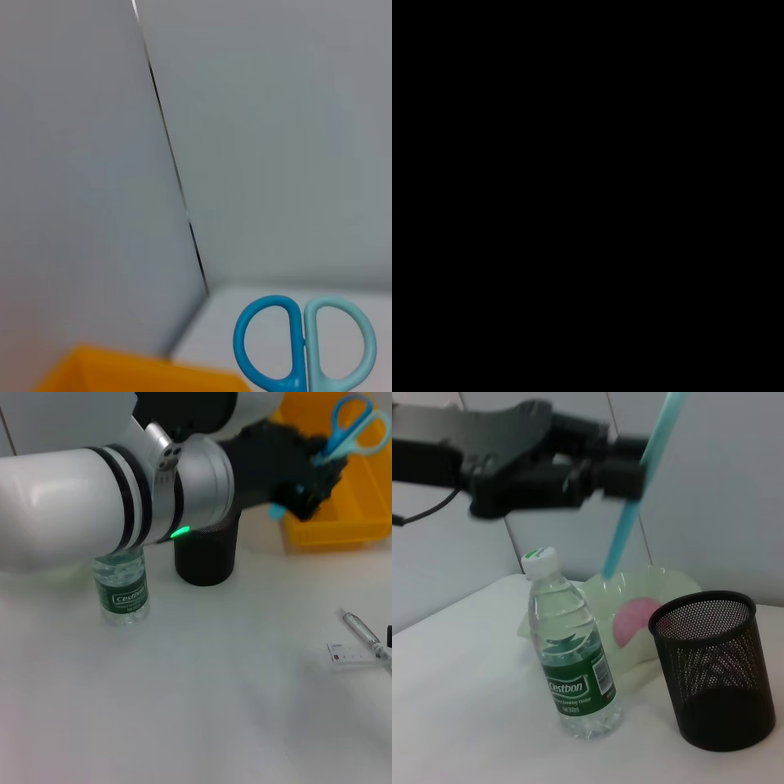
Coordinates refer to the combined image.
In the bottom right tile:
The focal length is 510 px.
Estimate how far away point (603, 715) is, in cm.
46.5
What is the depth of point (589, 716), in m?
0.461
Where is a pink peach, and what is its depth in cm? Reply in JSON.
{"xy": [637, 617], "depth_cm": 56.4}
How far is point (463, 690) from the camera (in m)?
0.639
